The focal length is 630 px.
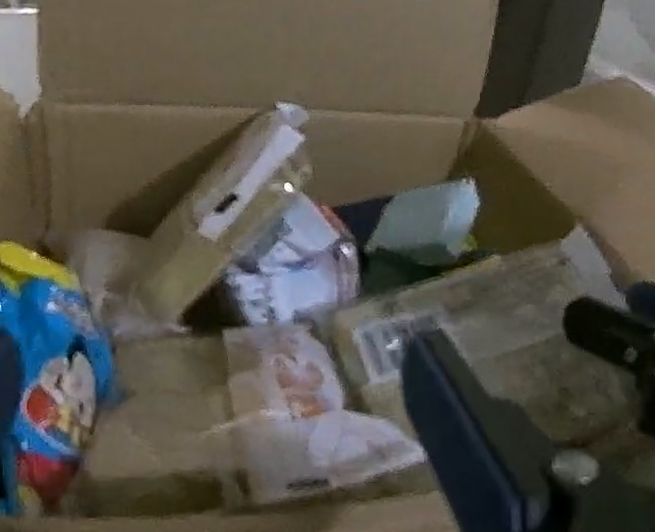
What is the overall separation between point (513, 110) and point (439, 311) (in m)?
0.201

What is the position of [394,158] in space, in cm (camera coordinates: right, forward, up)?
(4.2, 37.5, 6.4)

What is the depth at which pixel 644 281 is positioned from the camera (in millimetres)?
244

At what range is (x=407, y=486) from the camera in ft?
0.535

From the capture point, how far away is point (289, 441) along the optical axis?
157 millimetres

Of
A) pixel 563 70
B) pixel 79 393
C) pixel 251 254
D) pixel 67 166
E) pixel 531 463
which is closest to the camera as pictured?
pixel 531 463

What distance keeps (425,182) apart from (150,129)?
17.7cm

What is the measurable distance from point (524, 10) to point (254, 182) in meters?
0.249

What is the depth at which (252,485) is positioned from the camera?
0.496 feet

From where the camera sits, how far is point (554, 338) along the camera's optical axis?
0.808 ft

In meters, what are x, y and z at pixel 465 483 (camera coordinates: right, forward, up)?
(0.023, 0.093, -0.034)

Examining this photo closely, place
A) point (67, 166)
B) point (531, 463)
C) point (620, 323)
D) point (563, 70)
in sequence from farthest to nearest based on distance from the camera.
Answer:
point (563, 70) → point (67, 166) → point (620, 323) → point (531, 463)

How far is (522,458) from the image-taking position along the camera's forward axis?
8.6 centimetres

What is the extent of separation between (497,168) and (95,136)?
23.1 centimetres

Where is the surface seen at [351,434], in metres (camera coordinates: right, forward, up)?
(0.008, 0.162, -0.045)

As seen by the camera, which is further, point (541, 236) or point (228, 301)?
point (541, 236)

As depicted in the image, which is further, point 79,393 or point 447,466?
point 79,393

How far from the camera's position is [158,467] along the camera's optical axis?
0.160 meters

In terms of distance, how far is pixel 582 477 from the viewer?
0.081m

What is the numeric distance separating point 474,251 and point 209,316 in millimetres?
159

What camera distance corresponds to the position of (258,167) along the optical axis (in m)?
0.215

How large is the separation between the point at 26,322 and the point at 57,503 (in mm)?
58

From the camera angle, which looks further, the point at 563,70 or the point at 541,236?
the point at 563,70
